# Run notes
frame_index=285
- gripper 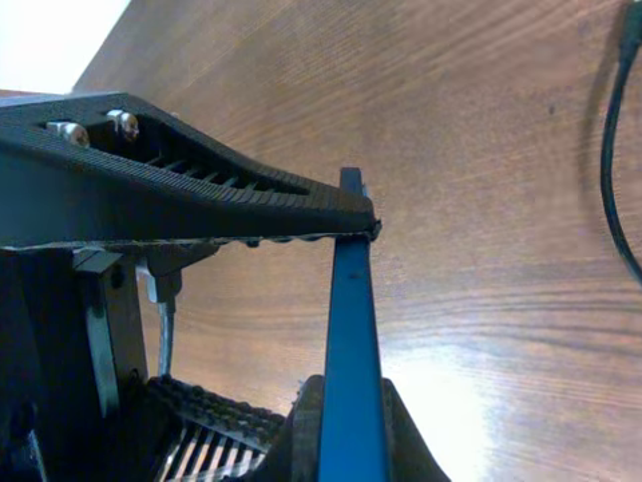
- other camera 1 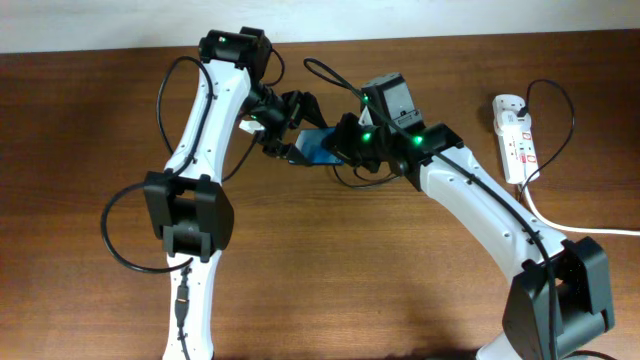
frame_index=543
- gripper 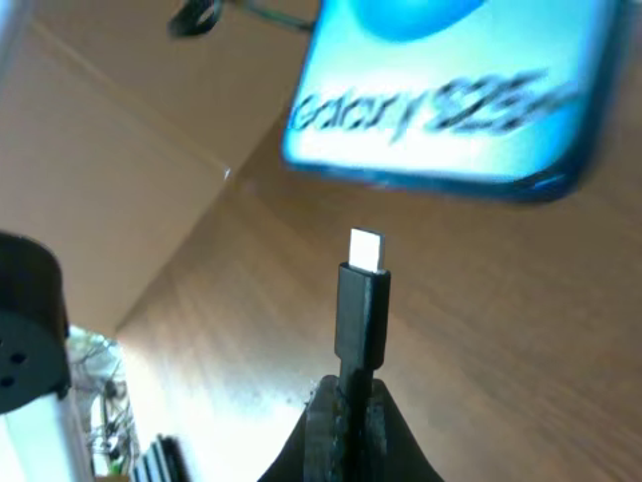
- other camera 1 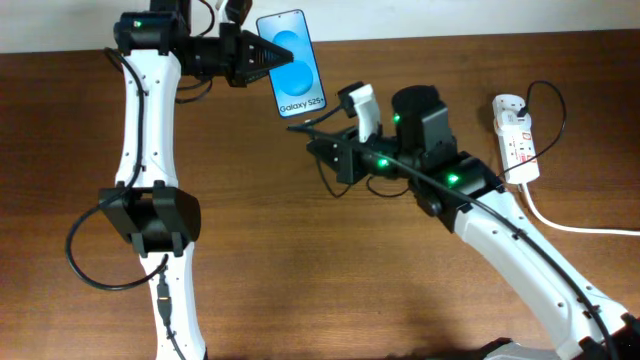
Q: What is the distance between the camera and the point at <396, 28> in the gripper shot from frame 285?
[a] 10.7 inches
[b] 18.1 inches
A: a
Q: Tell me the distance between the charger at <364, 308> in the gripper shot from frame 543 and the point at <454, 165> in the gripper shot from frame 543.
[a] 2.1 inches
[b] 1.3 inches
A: b
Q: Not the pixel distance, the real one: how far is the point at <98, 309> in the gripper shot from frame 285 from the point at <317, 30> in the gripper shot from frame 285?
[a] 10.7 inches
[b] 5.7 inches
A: a
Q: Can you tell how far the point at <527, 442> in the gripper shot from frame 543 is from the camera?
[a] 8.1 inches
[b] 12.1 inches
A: b
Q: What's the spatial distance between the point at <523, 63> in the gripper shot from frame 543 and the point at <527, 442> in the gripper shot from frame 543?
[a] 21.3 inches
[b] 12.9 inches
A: b
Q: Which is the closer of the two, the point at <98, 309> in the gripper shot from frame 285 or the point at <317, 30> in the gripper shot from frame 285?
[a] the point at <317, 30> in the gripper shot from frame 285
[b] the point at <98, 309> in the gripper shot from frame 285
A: b
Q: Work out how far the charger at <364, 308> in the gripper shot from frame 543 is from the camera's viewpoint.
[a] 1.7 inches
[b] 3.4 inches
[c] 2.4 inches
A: b
